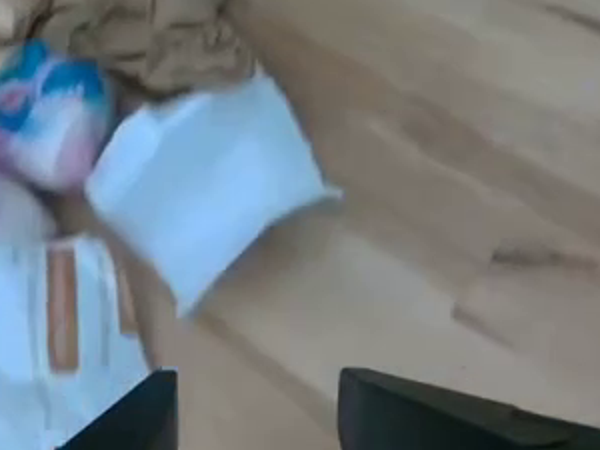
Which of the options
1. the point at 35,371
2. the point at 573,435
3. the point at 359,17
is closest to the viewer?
the point at 573,435

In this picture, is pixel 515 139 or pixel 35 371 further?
pixel 515 139

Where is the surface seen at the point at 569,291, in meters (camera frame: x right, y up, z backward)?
(0.082, -0.021, -0.215)

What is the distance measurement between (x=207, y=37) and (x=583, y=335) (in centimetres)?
15.5

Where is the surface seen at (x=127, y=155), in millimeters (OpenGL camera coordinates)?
(-59, 24, -216)

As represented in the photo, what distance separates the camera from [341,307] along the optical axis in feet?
0.721

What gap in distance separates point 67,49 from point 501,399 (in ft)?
0.632

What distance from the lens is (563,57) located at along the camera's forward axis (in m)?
0.238

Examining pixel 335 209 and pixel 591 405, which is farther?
pixel 335 209

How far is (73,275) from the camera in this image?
0.210m

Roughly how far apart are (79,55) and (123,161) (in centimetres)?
5.1

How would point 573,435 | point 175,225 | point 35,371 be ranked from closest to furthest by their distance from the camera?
1. point 573,435
2. point 35,371
3. point 175,225

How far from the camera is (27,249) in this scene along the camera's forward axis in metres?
0.209

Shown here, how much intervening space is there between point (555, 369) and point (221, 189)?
122mm

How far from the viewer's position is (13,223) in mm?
211

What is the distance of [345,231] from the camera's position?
227 millimetres

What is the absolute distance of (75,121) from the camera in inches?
8.51

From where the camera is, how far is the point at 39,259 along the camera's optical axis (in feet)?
0.686

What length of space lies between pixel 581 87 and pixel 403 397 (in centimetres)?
18.0

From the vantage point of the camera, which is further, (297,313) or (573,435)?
(297,313)

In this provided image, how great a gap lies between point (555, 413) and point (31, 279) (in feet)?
0.560

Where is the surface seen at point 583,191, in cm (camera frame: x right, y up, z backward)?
(8.9, 1.0, -22.3)

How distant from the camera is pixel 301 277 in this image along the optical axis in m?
0.224
